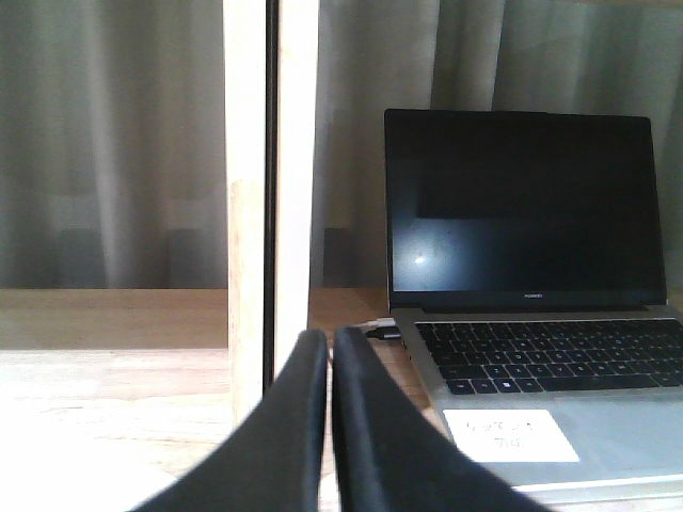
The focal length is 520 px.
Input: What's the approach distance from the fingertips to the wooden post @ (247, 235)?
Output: Approx. 140 mm
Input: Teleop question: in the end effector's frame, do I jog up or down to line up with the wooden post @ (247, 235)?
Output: Down
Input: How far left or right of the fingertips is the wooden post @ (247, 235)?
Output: Left by 38 mm
